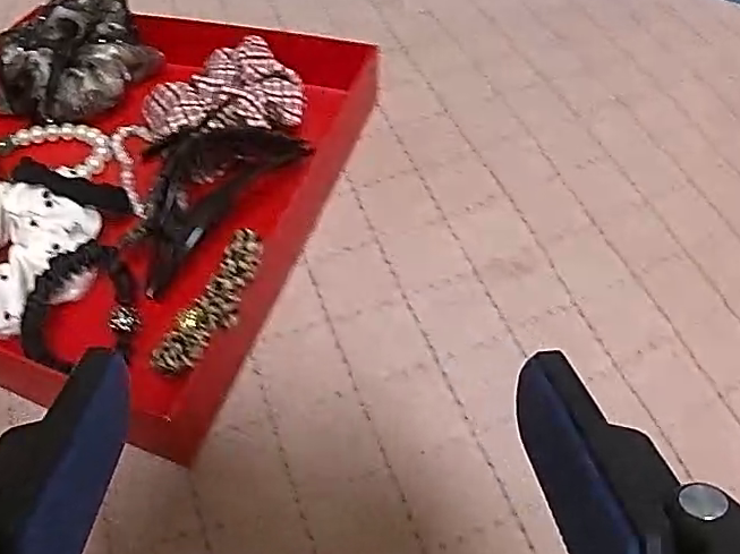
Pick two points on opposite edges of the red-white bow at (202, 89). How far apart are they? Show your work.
True size: about 7.9 cm
Opposite edges: (149, 95), (301, 79)
Apparent size = sqrt((301 - 149)^2 + (95 - 79)^2) = 153 px
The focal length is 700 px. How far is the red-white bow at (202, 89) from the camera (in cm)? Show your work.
Depth = focal length * true size / apparent size = 700 * 7.9 / 153 = 36.1 cm
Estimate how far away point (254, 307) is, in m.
0.259
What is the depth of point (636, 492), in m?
0.074
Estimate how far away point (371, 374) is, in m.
0.256
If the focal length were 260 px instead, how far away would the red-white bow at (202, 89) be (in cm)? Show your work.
Depth = focal length * true size / apparent size = 260 * 7.9 / 153 = 13.4 cm
